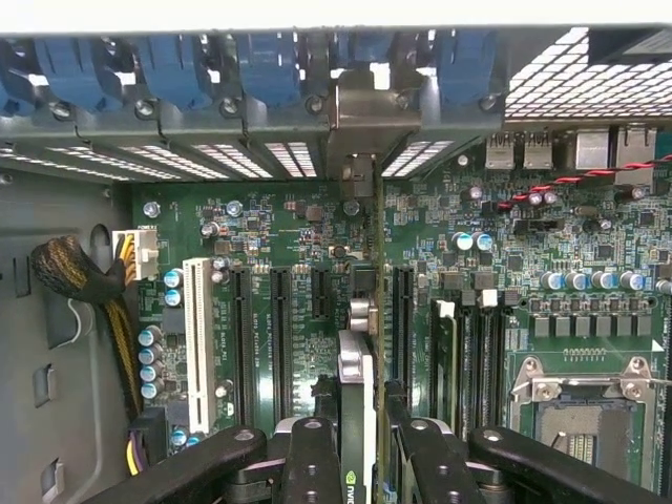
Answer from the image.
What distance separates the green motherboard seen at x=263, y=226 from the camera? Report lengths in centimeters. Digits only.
20.8
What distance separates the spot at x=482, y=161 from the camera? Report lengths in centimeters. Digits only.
20.1
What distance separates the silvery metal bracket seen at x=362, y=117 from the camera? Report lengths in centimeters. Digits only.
10.0
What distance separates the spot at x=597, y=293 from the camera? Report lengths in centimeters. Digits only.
21.0
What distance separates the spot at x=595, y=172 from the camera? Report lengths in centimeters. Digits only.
16.2
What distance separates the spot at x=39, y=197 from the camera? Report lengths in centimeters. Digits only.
15.2
